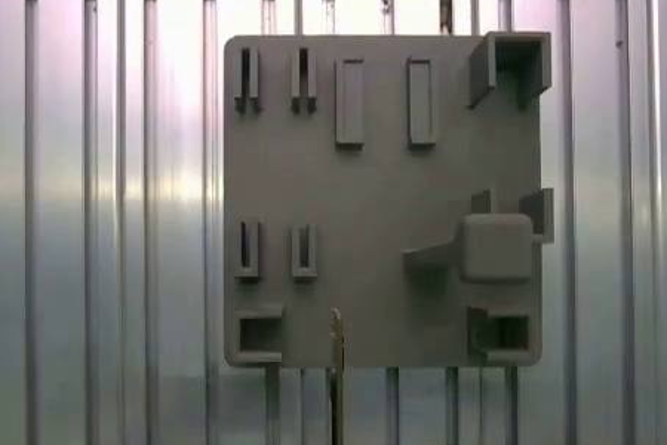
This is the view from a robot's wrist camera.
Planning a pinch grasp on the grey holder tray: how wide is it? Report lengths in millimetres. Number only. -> 201
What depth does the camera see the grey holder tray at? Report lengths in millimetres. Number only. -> 382
